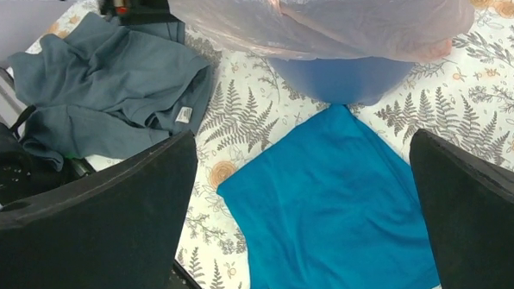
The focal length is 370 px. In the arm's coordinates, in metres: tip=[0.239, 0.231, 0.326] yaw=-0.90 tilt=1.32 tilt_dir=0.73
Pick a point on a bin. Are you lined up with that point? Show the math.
Bin: pixel (340, 78)
Where the gripper would land if lowered vertically: (364, 219)
Offset right in the image ≈ -0.009 m
Offset up in the image ≈ 0.131 m
Image right, in the arm's axes = (cos(yaw), sin(yaw)) = (cos(-0.90), sin(-0.90)) = (0.622, -0.783)
Image up, in the arm's axes = (-sin(yaw), cos(yaw)) = (0.783, 0.622)
Move = offset right × image right + offset up × image up = -0.009 × (0.622, -0.783) + 0.131 × (0.783, 0.622) = (0.097, 0.089) m
New position = tip + move = (0.239, 0.231) + (0.097, 0.089) = (0.336, 0.320) m
Length of the move = √(0.097² + 0.089²) = 0.132 m
Lined up (within 0.02 m)? 0.132 ≥ 0.02, so no
